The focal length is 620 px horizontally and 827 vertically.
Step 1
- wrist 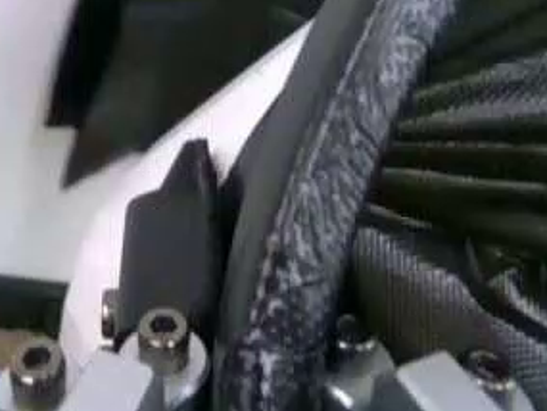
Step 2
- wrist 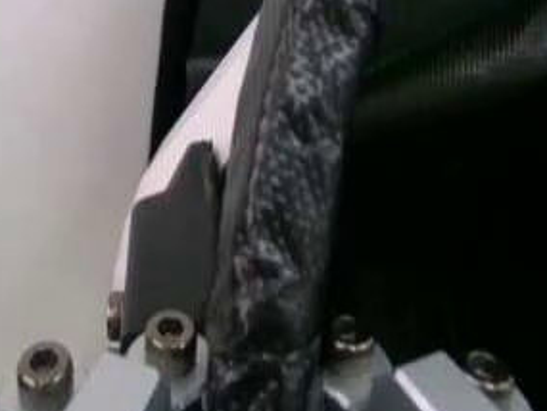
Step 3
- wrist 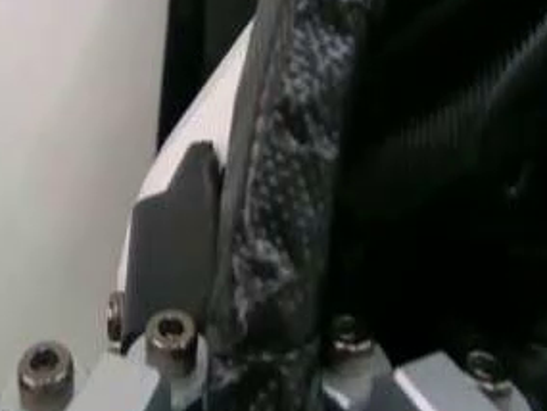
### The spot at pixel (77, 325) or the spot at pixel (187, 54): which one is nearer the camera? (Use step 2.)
the spot at pixel (187, 54)

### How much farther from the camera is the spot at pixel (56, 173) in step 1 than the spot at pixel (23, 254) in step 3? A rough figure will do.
70 millimetres

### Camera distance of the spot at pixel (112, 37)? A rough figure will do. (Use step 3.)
372 millimetres

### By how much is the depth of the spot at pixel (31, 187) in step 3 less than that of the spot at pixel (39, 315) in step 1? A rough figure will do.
169 millimetres

